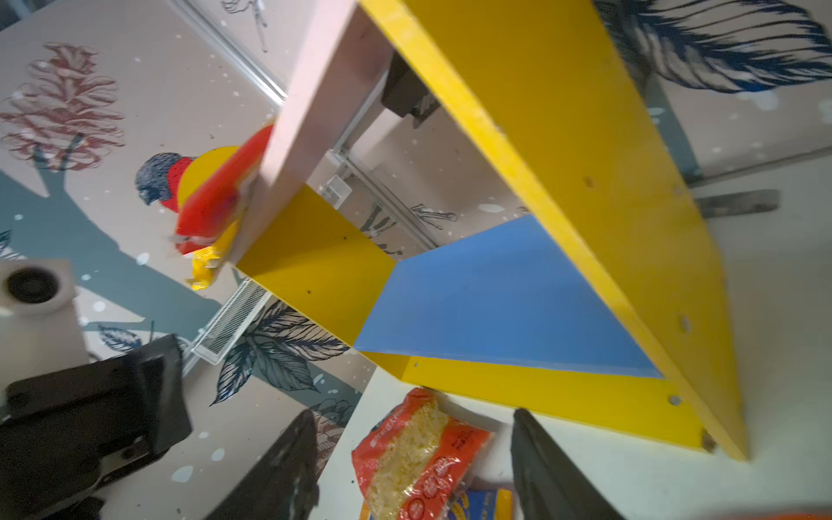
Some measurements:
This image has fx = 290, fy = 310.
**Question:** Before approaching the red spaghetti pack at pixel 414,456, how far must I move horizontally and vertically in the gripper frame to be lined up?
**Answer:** Go 0.1cm to the left and 33.1cm down.

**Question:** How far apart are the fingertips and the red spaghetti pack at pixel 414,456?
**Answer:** Close to 38.1cm.

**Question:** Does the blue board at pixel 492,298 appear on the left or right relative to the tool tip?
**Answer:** The answer is right.

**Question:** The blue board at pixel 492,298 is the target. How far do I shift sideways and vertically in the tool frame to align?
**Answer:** It's 9.3cm to the right and 11.3cm down in the gripper's frame.

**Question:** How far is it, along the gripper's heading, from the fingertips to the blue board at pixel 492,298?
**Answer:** Something like 23.5cm.

